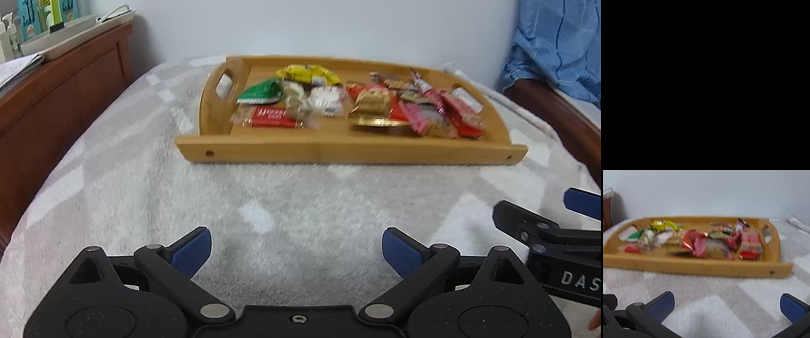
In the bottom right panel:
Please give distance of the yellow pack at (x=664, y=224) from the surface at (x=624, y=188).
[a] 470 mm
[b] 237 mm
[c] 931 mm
[a]
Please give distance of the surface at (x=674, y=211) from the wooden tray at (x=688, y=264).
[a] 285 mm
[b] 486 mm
[b]
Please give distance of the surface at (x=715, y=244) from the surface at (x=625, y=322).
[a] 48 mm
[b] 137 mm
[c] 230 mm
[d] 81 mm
[c]
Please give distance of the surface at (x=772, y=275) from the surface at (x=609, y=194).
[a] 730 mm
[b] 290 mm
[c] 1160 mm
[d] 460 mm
[a]
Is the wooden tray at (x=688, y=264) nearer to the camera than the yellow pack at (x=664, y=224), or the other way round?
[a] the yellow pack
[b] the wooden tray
[b]
